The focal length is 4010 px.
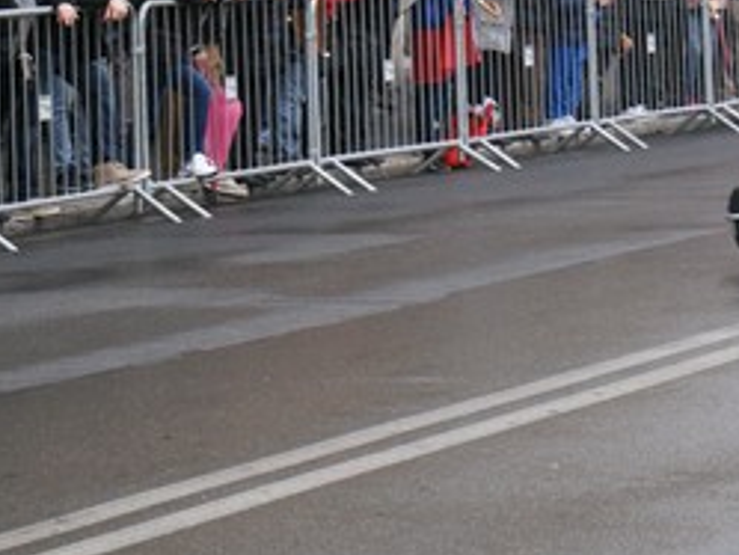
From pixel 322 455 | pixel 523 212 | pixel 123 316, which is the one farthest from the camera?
pixel 523 212

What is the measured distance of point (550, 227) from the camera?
18778 millimetres

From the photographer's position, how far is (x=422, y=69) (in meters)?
22.3

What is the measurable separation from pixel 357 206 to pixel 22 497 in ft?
29.9

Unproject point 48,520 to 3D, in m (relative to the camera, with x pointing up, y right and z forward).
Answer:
(-0.65, -0.85, 10.76)

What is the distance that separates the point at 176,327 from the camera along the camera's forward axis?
15.1 meters

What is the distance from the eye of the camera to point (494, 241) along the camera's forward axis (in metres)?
18.2

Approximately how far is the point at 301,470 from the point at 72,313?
446cm

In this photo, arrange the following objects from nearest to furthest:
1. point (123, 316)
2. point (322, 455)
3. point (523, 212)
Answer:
point (322, 455)
point (123, 316)
point (523, 212)

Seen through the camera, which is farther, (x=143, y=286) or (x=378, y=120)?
(x=378, y=120)

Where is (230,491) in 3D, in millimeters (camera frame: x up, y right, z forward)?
(-589, -384, 11131)

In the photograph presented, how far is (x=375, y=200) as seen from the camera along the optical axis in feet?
67.3

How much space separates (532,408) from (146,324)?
3034 mm

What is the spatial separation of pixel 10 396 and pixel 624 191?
7.76m

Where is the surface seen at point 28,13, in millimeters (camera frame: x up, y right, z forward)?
(1253, -1617, 19109)

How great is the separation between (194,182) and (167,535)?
9.87m

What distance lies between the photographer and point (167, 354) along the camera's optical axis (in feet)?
47.0

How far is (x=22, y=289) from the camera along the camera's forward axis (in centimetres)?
1674

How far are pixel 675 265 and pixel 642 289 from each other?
0.91 metres

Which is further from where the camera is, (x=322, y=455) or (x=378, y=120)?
(x=378, y=120)

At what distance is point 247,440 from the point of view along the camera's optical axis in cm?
1209

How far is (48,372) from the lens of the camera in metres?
14.0
